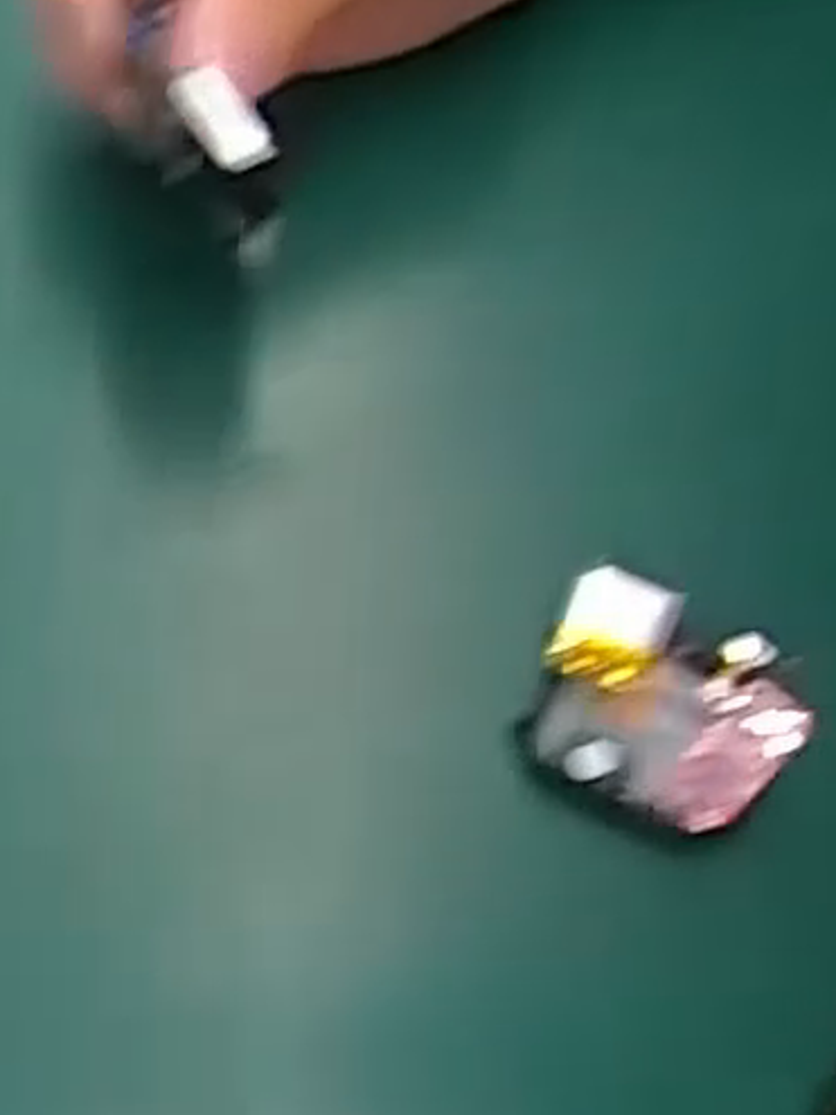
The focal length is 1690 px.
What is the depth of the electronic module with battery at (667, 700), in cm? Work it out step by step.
Opposite edges: (548, 636), (804, 752)
Real size ~ 5.6 cm
Apparent size = sqrt((804 - 548)**2 + (752 - 636)**2) = 281 px
Depth = focal length * real size / apparent size = 1690 * 5.6 / 281 = 33.7 cm
